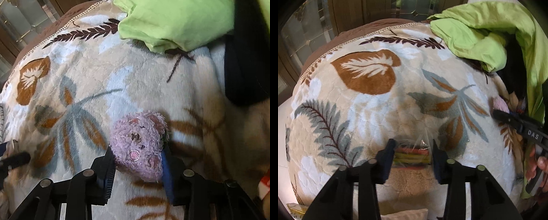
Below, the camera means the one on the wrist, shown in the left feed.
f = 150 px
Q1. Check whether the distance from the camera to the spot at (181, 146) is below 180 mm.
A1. Yes

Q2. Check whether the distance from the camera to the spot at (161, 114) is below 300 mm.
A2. Yes

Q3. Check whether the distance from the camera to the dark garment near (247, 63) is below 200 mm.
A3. Yes

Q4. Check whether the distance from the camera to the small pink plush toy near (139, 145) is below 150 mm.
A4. Yes

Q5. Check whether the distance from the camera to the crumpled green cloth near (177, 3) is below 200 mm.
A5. Yes

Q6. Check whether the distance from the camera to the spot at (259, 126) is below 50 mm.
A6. No

